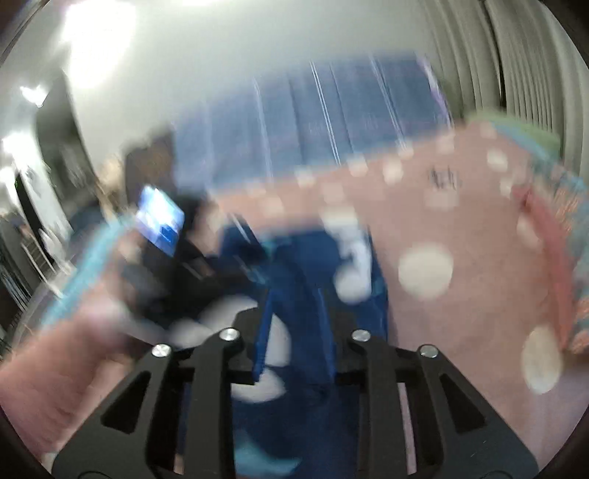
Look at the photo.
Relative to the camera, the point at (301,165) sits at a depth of 95.0 cm.
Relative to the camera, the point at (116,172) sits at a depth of 113.2 cm.
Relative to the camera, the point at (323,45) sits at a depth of 90.9 cm.
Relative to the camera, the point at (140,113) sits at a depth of 111.6 cm.
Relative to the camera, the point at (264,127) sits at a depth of 99.0 cm.
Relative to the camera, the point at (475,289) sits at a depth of 17.8 cm.
